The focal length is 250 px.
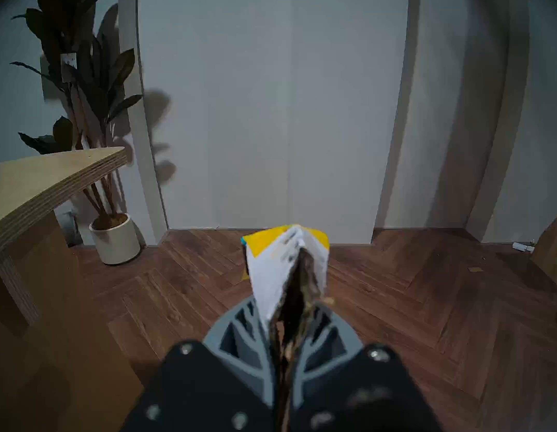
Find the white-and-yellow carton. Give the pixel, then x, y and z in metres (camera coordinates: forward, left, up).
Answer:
[283,260], at (0.085, -0.002, -0.015)

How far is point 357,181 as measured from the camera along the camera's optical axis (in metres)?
1.321

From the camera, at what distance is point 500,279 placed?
3.824ft

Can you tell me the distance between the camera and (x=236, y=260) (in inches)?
52.23

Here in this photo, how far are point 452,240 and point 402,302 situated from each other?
777mm

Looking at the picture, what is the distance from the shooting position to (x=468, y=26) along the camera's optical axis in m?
1.133

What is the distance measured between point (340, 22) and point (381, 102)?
1.301 feet

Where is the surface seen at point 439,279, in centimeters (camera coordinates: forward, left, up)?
(118.8, -81.8, -31.8)

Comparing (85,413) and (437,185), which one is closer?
(85,413)

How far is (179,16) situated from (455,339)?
190.5 centimetres

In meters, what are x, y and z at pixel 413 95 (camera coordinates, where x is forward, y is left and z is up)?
(1.316, -0.744, 0.672)

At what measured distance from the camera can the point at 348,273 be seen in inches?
48.84

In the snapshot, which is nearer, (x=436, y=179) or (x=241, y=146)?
(x=241, y=146)

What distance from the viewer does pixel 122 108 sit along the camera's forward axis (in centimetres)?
108.3

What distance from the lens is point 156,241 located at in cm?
146.7

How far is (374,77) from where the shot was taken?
43.46 inches

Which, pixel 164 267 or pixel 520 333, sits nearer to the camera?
pixel 520 333

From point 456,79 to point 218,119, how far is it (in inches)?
53.37
